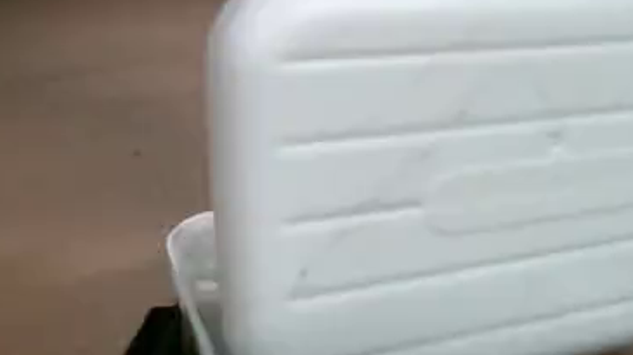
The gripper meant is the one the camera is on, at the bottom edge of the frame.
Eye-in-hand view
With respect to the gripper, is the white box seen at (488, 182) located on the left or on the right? right
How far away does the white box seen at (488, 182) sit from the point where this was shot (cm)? 10.3 centimeters
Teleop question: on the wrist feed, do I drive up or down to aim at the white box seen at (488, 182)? up
